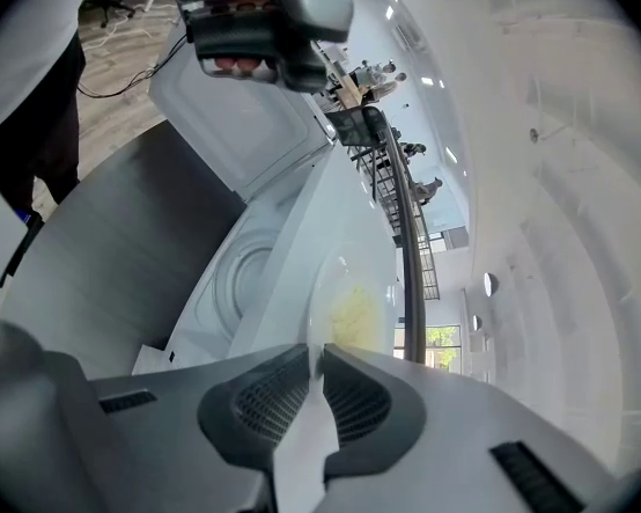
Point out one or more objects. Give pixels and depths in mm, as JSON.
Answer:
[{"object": "plate", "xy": [350, 302], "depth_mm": 164}]

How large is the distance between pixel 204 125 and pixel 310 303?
396mm

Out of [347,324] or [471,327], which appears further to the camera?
[471,327]

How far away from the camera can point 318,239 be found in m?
0.167

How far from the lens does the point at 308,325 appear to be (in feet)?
0.412

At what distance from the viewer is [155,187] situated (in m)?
0.238

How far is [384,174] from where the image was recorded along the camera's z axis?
4187 millimetres

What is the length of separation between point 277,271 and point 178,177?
33.5 centimetres

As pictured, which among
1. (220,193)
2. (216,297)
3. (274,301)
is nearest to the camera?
(274,301)

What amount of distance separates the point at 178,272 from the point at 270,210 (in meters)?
0.228

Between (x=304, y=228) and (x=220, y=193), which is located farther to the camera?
(x=220, y=193)

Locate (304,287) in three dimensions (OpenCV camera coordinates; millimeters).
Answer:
(-12, 25, 138)

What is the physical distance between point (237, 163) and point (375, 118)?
5.695 feet

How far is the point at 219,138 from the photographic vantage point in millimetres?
282

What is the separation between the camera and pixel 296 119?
229mm

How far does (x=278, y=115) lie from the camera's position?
0.230 meters

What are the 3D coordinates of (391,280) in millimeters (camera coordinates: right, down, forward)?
(135, 46, 318)

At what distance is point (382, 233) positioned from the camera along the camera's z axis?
1.022 ft
